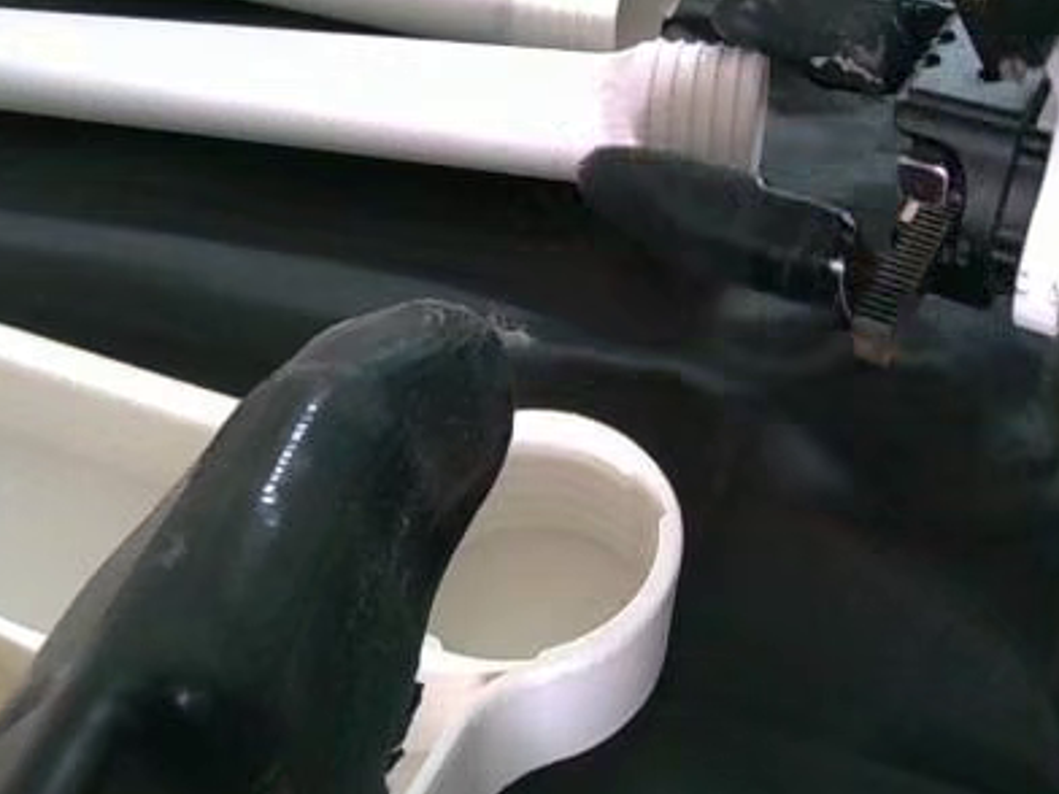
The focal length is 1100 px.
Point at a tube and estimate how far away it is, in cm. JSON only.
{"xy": [390, 98], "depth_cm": 28.8}
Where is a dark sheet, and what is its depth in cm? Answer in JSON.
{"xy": [876, 752], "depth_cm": 20.5}
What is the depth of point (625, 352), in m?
0.274
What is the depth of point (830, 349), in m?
0.284
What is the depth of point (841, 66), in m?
0.251
